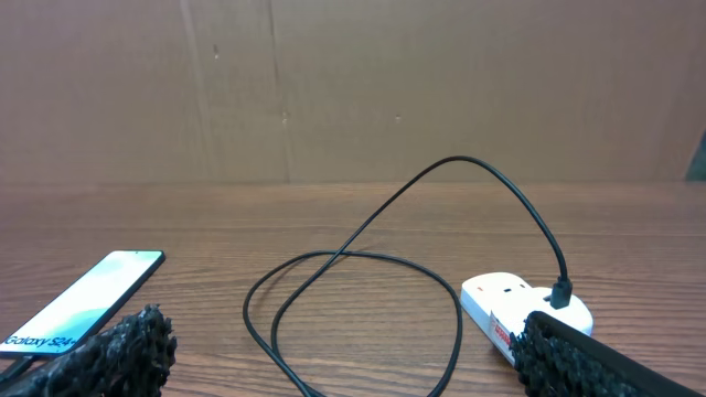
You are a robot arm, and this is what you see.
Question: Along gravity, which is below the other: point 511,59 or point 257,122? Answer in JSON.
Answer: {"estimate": "point 257,122"}

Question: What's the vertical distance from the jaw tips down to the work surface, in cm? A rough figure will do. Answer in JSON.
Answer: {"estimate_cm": 18}

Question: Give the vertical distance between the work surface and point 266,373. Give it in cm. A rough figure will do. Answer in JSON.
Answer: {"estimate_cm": 0}

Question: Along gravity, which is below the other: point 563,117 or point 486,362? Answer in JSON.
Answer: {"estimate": "point 486,362"}

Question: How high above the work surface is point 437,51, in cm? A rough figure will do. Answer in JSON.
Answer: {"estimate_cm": 21}

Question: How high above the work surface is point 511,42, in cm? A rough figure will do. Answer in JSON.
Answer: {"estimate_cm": 22}

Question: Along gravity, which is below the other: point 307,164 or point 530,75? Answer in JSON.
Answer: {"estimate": "point 307,164"}

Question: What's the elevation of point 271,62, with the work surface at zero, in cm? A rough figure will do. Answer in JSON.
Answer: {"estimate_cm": 21}

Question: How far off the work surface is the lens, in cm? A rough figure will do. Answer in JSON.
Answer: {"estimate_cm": 25}

